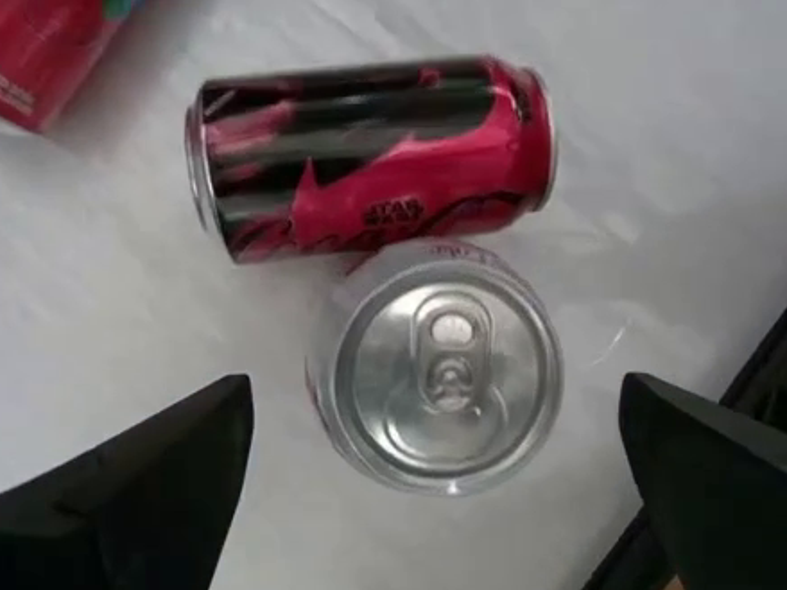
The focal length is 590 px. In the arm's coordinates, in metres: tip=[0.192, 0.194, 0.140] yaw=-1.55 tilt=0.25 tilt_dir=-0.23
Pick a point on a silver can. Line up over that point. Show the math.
Silver can: pixel (458, 445)
Where the gripper would land: (388, 307)
Error right in the image ≈ 0.011 m
Error up in the image ≈ -0.022 m
Image right, in the arm's axes = (cos(yaw), sin(yaw)) = (cos(-1.55), sin(-1.55)) = (0.021, -1.000)
Image up, in the arm's axes = (-sin(yaw), cos(yaw)) = (1.000, 0.021)
Move = error right × image right + error up × image up = 0.011 × (0.021, -1.000) + (-0.022) × (1.000, 0.021) = (-0.022, -0.011) m
New position = tip + move = (0.192, 0.194) + (-0.022, -0.011) = (0.170, 0.183) m
Length of the move = √((-0.022)² + (-0.011)²) = 0.025 m
Lined up already (within 0.02 m)? 0.025 ≥ 0.02, so no
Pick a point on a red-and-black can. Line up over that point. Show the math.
Red-and-black can: pixel (350, 160)
Where the gripper would land: (388, 307)
Error right in the image ≈ -0.017 m
Error up in the image ≈ 0.054 m
Image right, in the arm's axes = (cos(yaw), sin(yaw)) = (cos(-1.55), sin(-1.55)) = (0.021, -1.000)
Image up, in the arm's axes = (-sin(yaw), cos(yaw)) = (1.000, 0.021)
Move = error right × image right + error up × image up = -0.017 × (0.021, -1.000) + 0.054 × (1.000, 0.021) = (0.054, 0.018) m
New position = tip + move = (0.192, 0.194) + (0.054, 0.018) = (0.246, 0.212) m
Length of the move = √(0.054² + 0.018²) = 0.057 m
Lined up already (within 0.02 m)? 0.057 ≥ 0.02, so no
